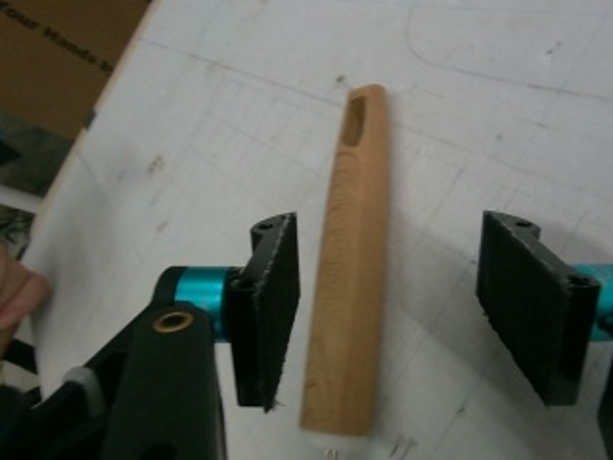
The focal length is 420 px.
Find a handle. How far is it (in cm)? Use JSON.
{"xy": [341, 351], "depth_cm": 11.9}
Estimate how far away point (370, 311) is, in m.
0.127
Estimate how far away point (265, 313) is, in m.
0.077
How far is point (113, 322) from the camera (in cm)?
24.2
